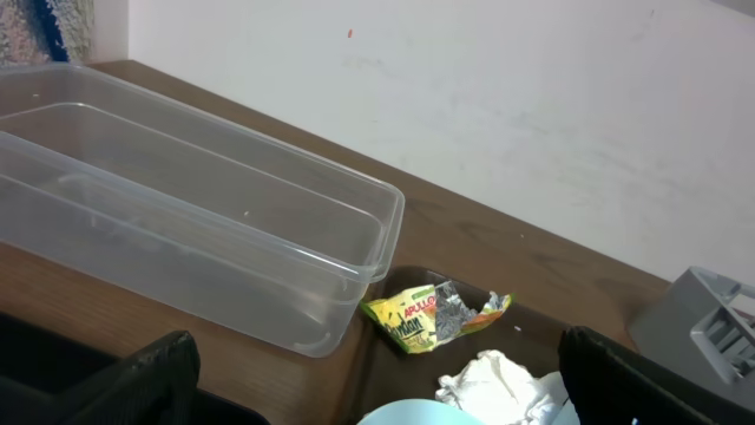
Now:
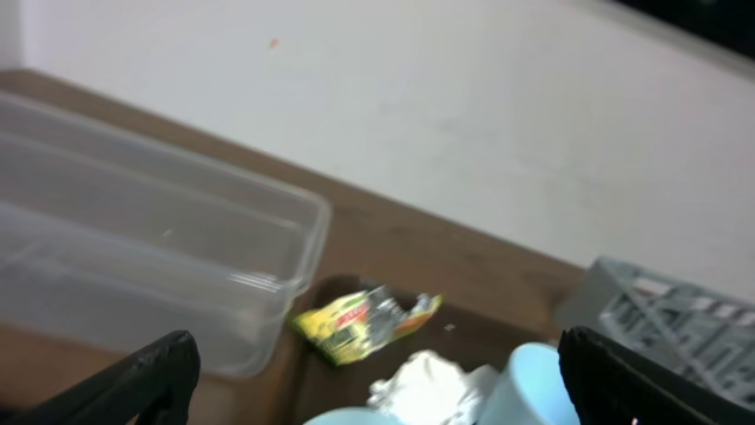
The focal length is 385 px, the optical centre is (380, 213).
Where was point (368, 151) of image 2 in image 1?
[438, 145]
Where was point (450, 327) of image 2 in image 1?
[517, 329]
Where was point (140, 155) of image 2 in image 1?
[229, 139]
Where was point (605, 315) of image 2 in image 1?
[694, 333]
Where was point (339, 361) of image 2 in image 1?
[409, 350]
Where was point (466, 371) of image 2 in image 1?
[535, 376]
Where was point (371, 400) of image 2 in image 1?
[439, 393]
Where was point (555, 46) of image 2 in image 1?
[651, 35]
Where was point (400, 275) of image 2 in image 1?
[471, 272]
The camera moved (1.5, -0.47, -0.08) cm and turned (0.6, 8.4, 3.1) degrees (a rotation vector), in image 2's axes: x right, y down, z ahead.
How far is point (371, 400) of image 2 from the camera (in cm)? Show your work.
Same point in image 1: (439, 393)
Lens distortion: small
With the camera's turn undone = (439, 393) rotated by (-0.6, -8.4, -3.1) degrees = (392, 394)
Disparity in x = 392 - 371 = 21 px
Pixels from centre = 392 - 380 = 12 px
Depth = (focal length * move right - pixels from centre * move ahead) / disparity = (385 * 1.5 - 12 * (-0.08)) / 21 = (577.5 - (-0.96)) / 21 = 578.46 / 21 = 27.5 cm
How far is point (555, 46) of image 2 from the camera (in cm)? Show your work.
Same point in image 1: (651, 35)
Lens distortion: small
With the camera's turn undone = (651, 35) rotated by (-0.6, -8.4, -3.1) degrees = (564, 43)
Disparity in x = 564 - 555 = 9 px, too small to triangulate
Estimated depth: about 52.5 cm
